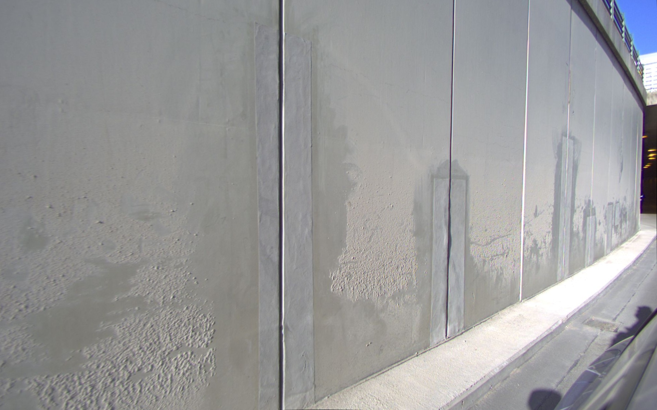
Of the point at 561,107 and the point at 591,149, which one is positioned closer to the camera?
the point at 561,107

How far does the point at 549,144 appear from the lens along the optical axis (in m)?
5.17

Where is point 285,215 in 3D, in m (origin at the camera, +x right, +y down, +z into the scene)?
(-0.23, 0.09, 2.08)

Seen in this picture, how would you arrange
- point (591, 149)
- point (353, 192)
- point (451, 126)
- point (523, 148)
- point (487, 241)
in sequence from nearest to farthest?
point (353, 192) → point (451, 126) → point (487, 241) → point (523, 148) → point (591, 149)

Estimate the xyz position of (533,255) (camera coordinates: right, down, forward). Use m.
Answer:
(3.04, 0.75, 4.93)

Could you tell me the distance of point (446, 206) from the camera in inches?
131

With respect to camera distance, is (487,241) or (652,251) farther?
(652,251)

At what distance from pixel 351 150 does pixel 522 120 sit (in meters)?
3.27

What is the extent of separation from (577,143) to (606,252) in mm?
3966

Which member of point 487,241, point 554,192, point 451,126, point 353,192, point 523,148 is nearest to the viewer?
point 353,192

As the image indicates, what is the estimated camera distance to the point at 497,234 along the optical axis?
4154 millimetres

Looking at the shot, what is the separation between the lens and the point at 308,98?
213 cm

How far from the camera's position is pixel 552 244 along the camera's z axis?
215 inches

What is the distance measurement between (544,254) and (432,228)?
319cm

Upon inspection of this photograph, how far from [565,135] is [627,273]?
3414 millimetres

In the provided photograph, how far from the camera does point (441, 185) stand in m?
3.25

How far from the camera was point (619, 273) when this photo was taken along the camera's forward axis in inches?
255

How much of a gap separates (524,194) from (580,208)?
295 centimetres

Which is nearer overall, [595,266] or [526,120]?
[526,120]

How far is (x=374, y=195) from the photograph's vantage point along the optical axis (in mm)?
2644

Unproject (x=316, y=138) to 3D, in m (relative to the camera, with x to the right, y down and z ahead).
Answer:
(-0.05, -0.39, 2.20)

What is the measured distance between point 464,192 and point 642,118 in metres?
14.1

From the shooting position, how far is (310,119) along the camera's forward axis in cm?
218
